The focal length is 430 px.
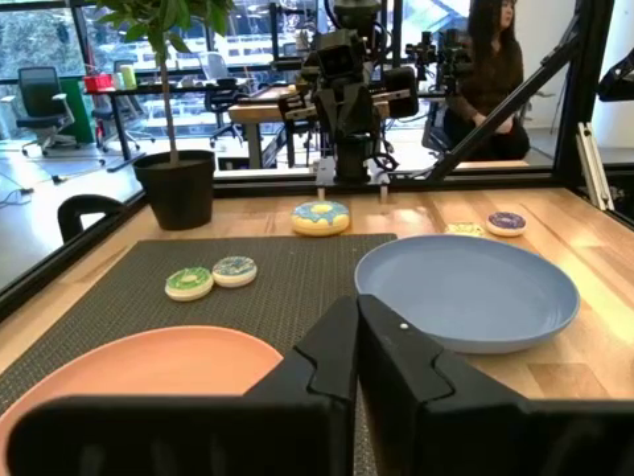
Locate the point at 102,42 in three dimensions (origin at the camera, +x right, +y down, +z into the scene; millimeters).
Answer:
(-1952, -1773, 3893)

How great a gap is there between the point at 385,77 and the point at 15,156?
16.033 ft

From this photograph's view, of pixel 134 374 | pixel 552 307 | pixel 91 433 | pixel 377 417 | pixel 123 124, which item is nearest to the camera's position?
pixel 91 433

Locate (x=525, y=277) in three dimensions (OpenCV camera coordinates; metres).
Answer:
(0.205, 0.038, 0.418)

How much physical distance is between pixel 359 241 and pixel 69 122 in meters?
4.39

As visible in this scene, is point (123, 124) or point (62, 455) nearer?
point (62, 455)

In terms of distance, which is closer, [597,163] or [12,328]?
[12,328]

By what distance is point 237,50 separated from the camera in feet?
11.02

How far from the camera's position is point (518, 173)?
0.70 m

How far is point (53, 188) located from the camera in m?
3.52

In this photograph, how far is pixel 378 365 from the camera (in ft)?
0.26

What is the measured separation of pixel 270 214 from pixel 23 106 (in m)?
4.47

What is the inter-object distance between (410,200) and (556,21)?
3559 mm

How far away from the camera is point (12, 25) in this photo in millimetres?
3820

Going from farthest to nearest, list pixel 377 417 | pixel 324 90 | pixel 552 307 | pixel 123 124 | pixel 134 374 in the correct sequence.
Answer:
pixel 123 124 > pixel 324 90 > pixel 552 307 > pixel 134 374 > pixel 377 417

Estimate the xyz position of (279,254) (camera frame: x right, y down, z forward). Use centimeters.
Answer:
(-4.4, 1.9, 50.5)

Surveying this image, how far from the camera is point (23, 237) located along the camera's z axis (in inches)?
106.26

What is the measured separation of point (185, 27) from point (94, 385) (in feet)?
1.53

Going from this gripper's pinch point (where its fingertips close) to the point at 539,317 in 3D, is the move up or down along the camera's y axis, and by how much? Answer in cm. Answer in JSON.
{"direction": "down", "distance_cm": 4.7}

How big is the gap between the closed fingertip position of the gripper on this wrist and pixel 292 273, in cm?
35.5

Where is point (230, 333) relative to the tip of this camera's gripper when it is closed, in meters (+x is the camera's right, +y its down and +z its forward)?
(-0.077, 0.053, 0.216)

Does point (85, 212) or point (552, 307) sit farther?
point (85, 212)

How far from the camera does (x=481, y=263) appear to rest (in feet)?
1.48

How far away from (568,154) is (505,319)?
43.0 cm

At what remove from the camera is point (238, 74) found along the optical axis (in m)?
3.39

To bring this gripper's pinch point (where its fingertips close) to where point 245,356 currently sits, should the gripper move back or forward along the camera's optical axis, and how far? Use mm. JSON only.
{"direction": "forward", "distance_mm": 203}

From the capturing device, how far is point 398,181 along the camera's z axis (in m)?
0.68
